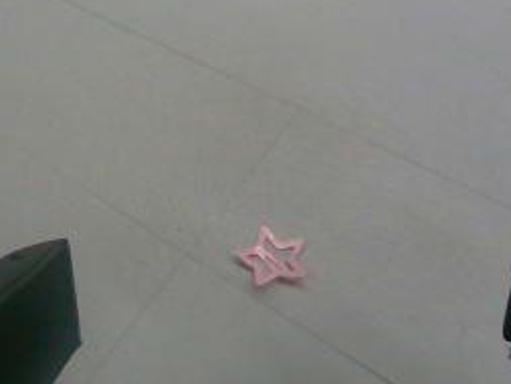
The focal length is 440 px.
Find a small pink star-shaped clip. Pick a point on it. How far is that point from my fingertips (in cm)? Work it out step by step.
Where the fingertips would meet: pixel (284, 253), depth ≈ 11.2 cm
Small pink star-shaped clip: pixel (273, 269), depth ≈ 18.2 cm
Forward = object depth − fingertip depth = 18.2 − 11.2 = 7.0 cm
Right of the fingertips ≈ 0.1 cm
Down from the fingertips ≈ 1.1 cm
Total distance = √(forward² + right² + down²) = √(7.0² + 0.1² + 1.1²) = 7.1 cm
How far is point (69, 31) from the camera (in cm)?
25.2
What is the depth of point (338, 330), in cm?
17.1
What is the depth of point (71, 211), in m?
0.199
